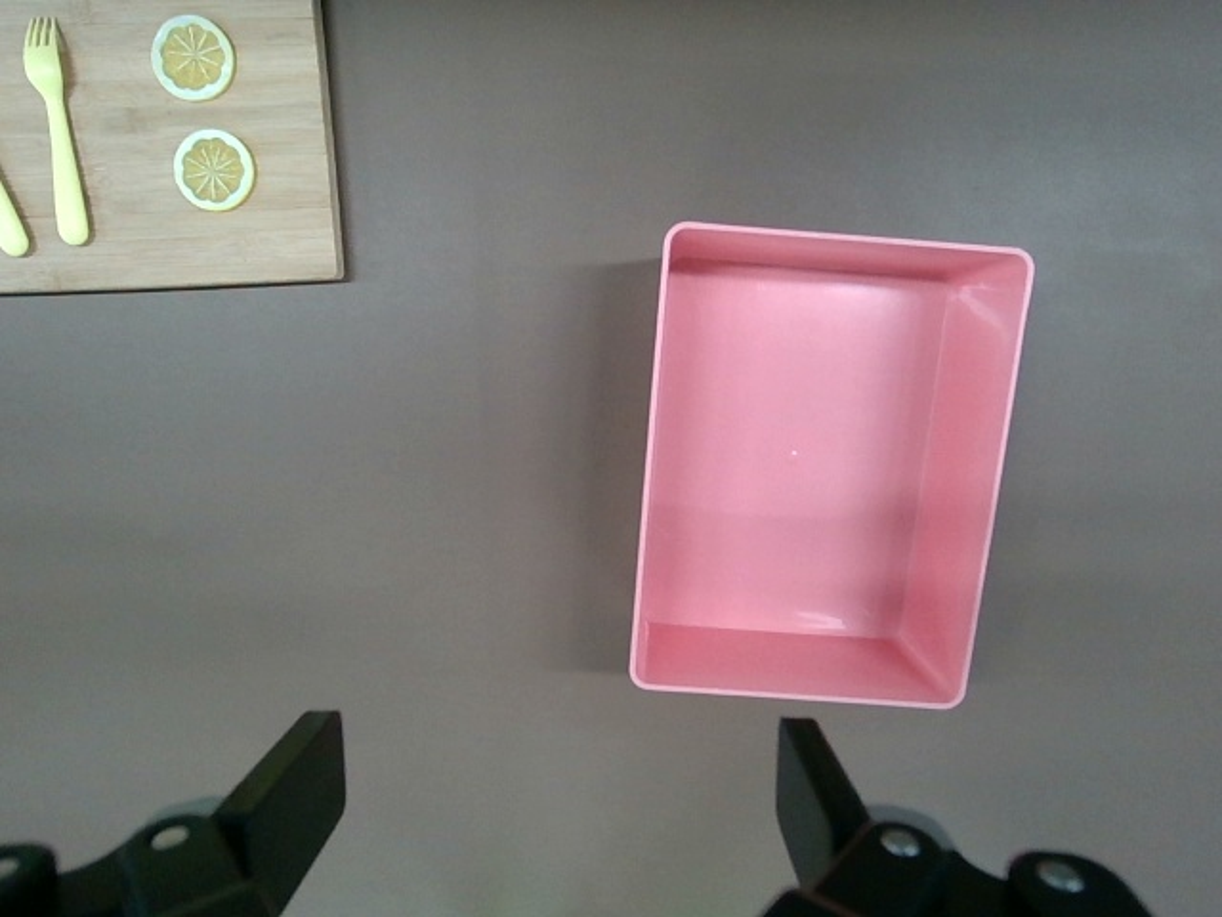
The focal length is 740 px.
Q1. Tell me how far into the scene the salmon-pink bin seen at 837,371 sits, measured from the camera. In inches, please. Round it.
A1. 23 in

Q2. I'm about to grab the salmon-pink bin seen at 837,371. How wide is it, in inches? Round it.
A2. 10 in

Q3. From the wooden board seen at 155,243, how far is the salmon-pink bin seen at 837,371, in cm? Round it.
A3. 54 cm

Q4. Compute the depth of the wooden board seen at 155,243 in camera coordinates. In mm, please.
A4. 564 mm

